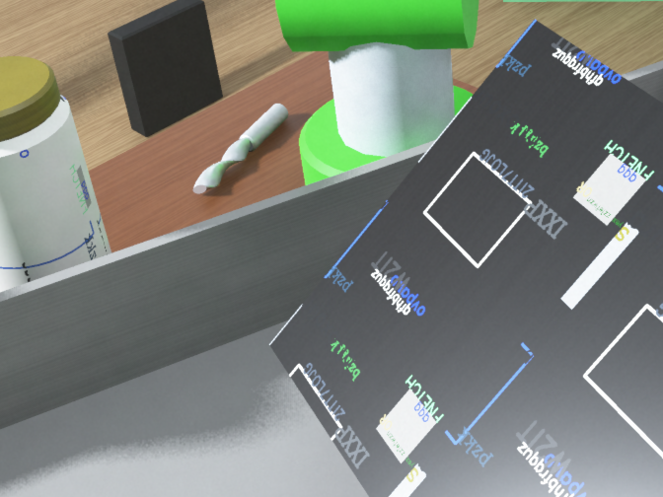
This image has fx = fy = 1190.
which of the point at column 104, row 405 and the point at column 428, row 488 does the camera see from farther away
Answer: The point at column 104, row 405.
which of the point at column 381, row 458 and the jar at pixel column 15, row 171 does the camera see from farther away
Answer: The jar at pixel column 15, row 171.
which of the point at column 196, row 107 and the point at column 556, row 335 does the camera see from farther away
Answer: The point at column 196, row 107.
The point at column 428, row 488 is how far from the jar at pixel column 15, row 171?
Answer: 24.5 centimeters.
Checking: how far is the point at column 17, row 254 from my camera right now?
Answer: 57.3 centimeters.
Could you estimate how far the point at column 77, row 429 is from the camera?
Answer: 57.6 centimeters.
